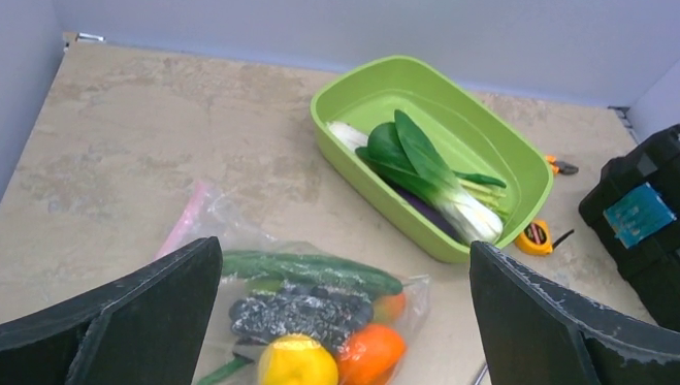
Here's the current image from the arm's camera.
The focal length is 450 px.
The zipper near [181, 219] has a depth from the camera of 0.57 m.
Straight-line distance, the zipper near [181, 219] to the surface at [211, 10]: 0.38 m.
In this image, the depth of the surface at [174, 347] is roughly 0.12 m.
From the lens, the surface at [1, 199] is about 0.55 m away.
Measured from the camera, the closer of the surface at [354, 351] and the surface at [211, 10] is the surface at [354, 351].
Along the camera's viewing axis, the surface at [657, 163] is 0.61 m out.
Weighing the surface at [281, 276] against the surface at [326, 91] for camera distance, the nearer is the surface at [281, 276].
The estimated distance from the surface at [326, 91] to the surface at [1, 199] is 0.44 m.
